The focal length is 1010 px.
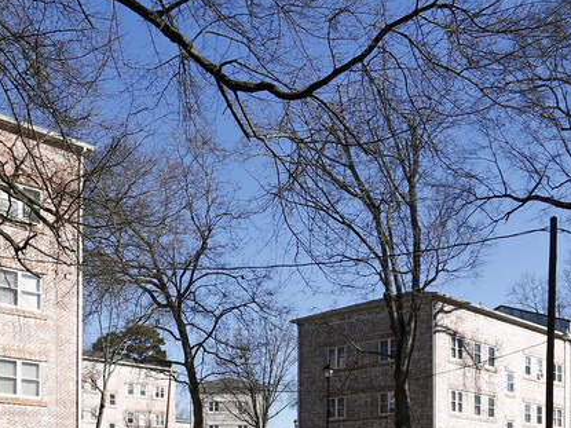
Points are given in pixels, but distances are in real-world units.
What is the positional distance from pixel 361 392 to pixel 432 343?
5.16 metres

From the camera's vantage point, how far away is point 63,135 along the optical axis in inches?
409

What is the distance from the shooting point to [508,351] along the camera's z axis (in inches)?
2135

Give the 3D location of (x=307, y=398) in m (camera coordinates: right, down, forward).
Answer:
(1.14, 9.77, 53.18)

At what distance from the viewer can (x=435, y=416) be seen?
1840 inches

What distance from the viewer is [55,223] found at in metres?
11.3

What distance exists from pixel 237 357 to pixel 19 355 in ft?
78.3

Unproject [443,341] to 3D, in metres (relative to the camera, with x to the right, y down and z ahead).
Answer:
(7.48, 6.14, 48.60)

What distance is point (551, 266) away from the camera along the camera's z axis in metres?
24.6

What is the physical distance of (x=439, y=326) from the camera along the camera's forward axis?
157 ft

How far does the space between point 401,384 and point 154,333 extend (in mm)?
17998

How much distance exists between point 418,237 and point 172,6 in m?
15.5

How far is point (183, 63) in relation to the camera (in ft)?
33.9

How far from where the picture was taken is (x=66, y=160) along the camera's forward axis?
39.0 ft

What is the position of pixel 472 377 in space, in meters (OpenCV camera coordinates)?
(9.24, 8.19, 50.69)

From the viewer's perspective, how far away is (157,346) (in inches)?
2478
